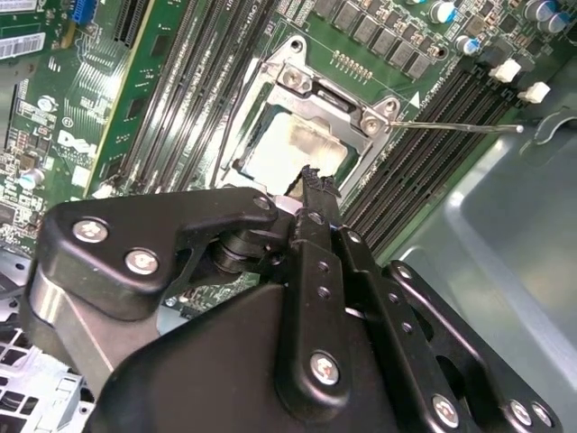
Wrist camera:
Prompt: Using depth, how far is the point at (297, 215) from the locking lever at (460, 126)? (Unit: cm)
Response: 11.6cm.

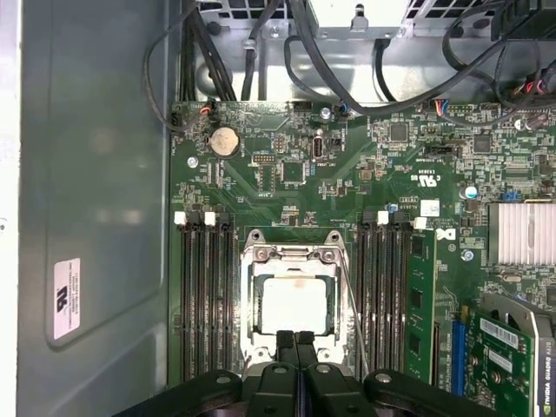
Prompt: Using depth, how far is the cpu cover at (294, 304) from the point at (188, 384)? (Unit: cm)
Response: 14.0cm.

